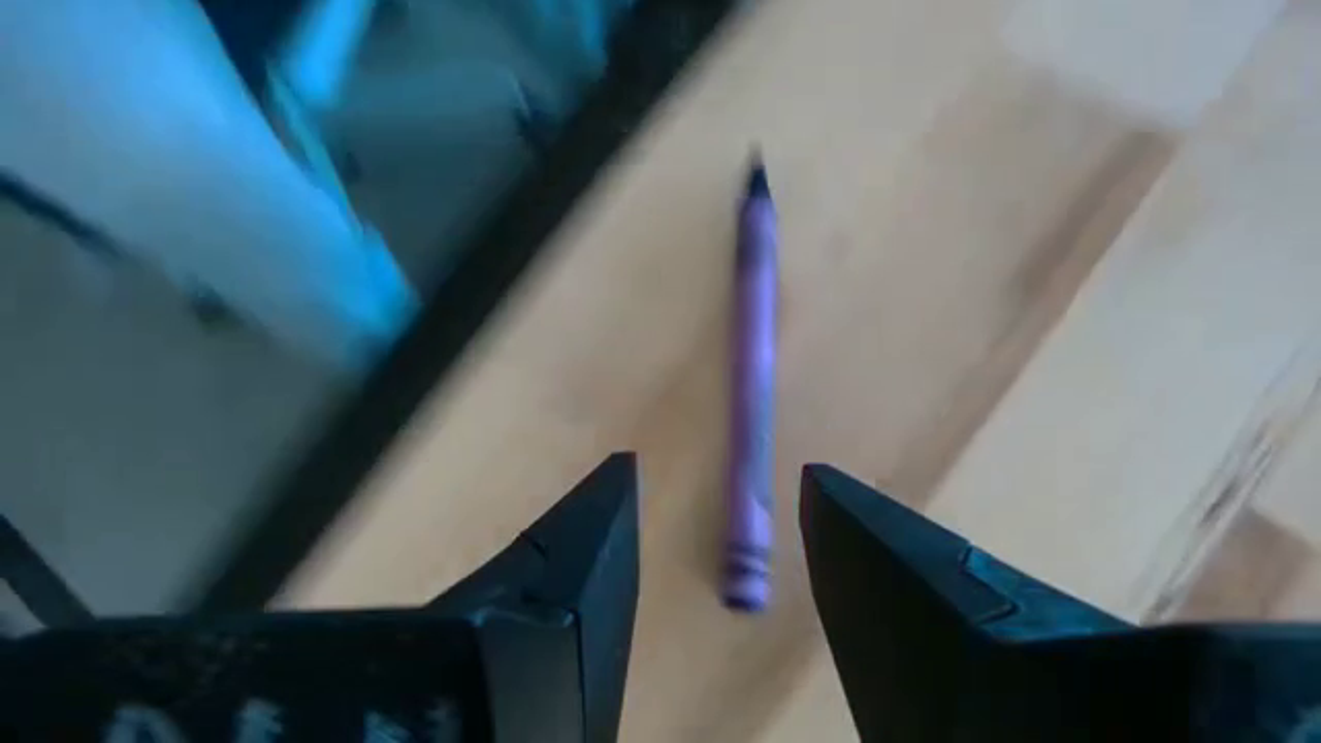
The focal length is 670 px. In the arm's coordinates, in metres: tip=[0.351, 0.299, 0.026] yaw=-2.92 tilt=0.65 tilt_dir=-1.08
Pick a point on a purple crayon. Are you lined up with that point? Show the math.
Purple crayon: at (750, 535)
Where the gripper would land, going straight down: (753, 498)
Error right in the image ~ -0.001 m
Error up in the image ~ -0.008 m
Image right, in the arm's axes = (cos(yaw), sin(yaw)) = (cos(-2.92), sin(-2.92)) = (-0.976, -0.220)
Image up, in the arm's axes = (-sin(yaw), cos(yaw)) = (0.220, -0.976)
Move = error right * image right + error up * image up = -0.001 * (-0.976, -0.220) + (-0.008) * (0.220, -0.976) = (-0.001, 0.008) m
Target = tip + move = (0.351, 0.299) + (-0.001, 0.008) = (0.350, 0.307) m
Distance to move = sqrt((-0.001)**2 + 0.008**2) = 0.008 m
Lined up (within 0.02 m)? 0.008 < 0.02, so yes
